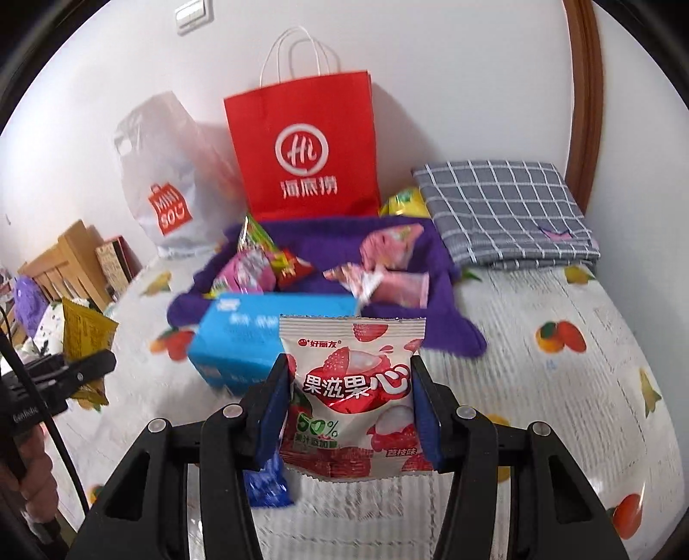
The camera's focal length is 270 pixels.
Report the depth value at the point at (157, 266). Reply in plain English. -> About 45.3 cm from the camera.
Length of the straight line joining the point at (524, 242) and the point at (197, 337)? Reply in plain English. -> About 44.3 cm apart.
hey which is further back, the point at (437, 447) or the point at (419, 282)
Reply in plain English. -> The point at (419, 282) is further away.
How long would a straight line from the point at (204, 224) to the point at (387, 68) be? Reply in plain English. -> Estimated: 43.8 cm.
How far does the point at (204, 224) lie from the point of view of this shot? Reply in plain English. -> It's roughly 41.9 cm from the lens.
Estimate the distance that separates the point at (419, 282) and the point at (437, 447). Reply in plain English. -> Looks like 25.2 cm.
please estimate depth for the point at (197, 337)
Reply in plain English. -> Roughly 22.1 cm from the viewpoint.
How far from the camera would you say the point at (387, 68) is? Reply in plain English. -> Estimated at 34.7 cm.
